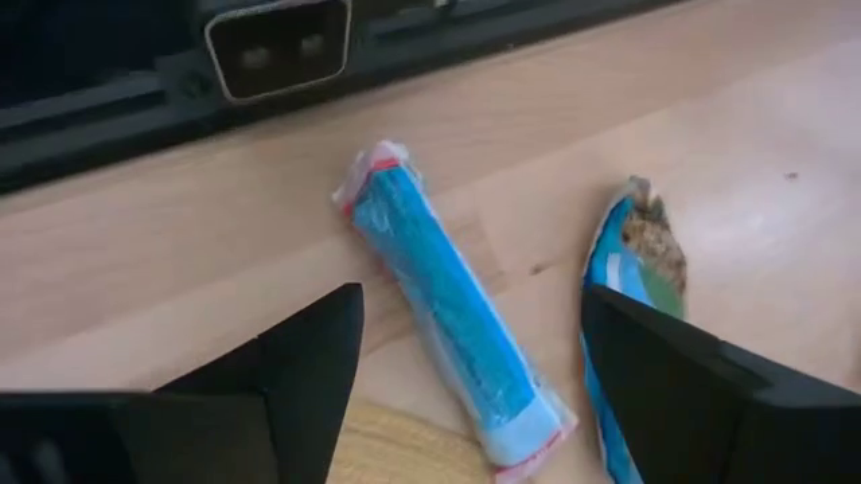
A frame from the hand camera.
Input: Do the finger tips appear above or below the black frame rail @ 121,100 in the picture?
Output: Below.
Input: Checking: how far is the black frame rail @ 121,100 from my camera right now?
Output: 145 mm.
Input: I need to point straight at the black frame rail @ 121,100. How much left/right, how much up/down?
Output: Left: 114 mm / up: 49 mm.
